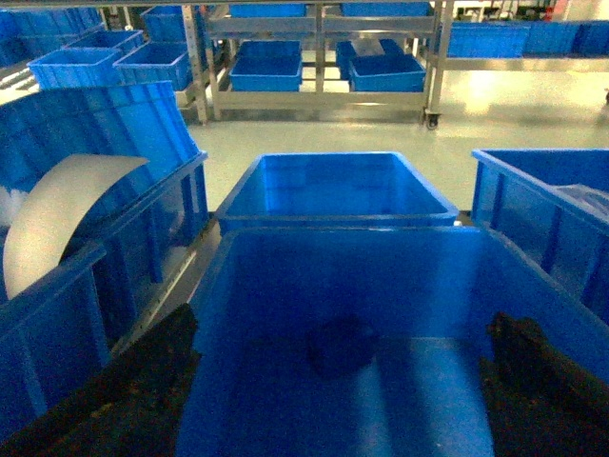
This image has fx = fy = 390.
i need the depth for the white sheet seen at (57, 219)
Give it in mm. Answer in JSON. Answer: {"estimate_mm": 385}
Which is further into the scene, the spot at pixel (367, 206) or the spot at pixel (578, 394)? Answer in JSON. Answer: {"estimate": "spot at pixel (367, 206)"}
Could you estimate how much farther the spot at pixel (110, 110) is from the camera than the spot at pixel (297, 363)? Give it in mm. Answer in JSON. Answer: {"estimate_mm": 85}
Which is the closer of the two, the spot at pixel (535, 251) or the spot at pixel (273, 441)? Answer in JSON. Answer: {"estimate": "spot at pixel (273, 441)"}
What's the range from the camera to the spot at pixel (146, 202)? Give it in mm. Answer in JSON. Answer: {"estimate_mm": 554}
